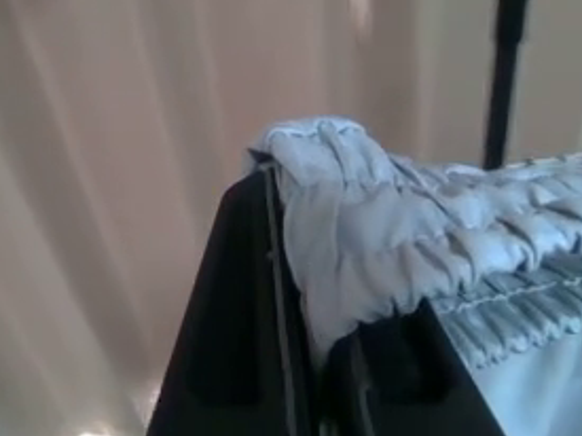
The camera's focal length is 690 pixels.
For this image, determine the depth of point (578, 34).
Looks like 1140 mm.
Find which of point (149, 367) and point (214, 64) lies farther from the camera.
That would be point (149, 367).
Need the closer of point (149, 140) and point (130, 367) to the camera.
Pretty sure it's point (149, 140).
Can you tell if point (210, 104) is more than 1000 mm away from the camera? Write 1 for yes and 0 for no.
0
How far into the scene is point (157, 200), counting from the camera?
Roughly 899 mm.
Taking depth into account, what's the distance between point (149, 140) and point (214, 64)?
Somewhere around 124 mm.
